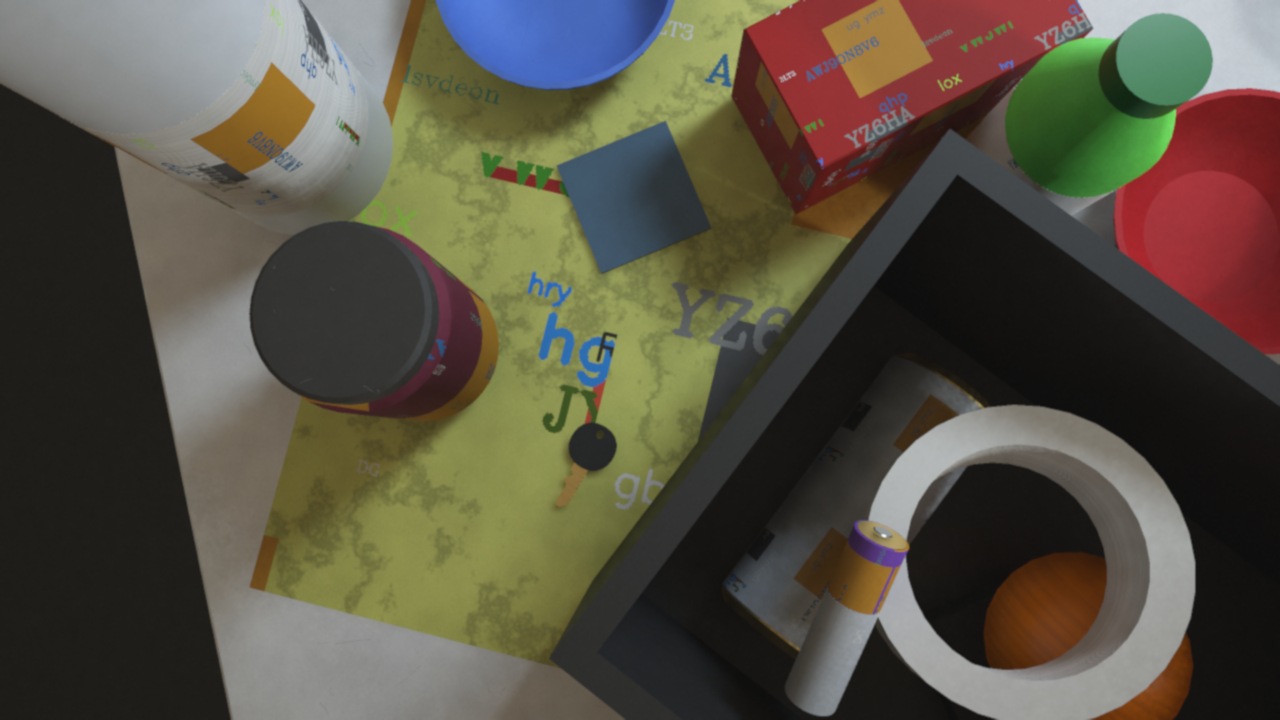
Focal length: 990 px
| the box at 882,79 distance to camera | 398mm |
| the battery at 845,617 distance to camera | 317mm |
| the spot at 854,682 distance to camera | 451mm |
